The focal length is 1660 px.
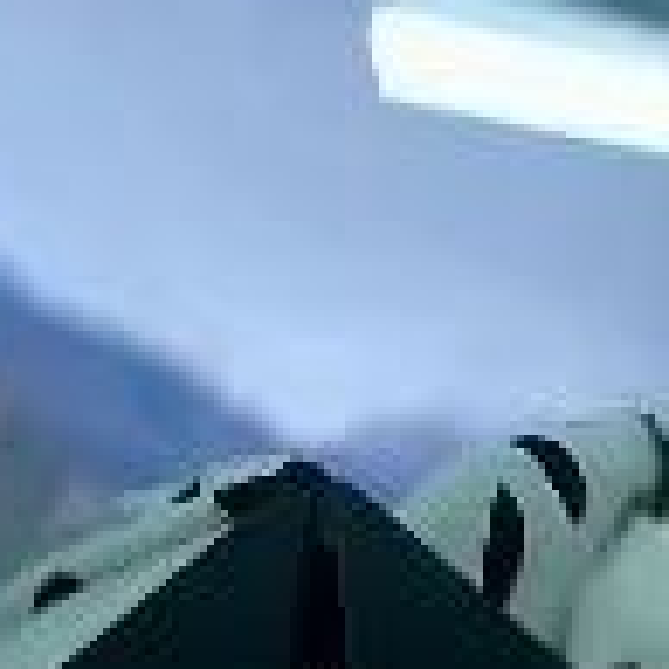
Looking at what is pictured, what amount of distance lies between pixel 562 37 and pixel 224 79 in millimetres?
242

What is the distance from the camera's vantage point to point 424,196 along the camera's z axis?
2.890 ft

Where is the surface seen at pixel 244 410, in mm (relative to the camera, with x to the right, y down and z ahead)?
(-42, 35, 768)

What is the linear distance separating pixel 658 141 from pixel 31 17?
1.264 ft

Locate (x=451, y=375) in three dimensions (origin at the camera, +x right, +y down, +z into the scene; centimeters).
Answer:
(5.9, 2.1, 83.2)

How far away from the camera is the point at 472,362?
0.841 meters

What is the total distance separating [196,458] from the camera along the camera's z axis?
73.5 cm

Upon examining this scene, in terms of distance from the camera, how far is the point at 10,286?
74.5 cm

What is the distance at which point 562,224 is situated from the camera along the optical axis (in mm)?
916

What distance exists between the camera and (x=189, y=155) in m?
0.823

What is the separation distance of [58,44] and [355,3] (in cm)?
18.9

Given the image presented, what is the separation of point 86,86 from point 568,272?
0.279m

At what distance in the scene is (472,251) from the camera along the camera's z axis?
877mm

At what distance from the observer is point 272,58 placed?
2.883 feet

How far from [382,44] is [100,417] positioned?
0.303 metres

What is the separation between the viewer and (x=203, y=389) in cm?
76.2

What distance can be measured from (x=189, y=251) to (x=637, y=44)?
1.217ft

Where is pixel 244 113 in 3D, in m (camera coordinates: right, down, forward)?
(-0.046, -0.114, 0.852)
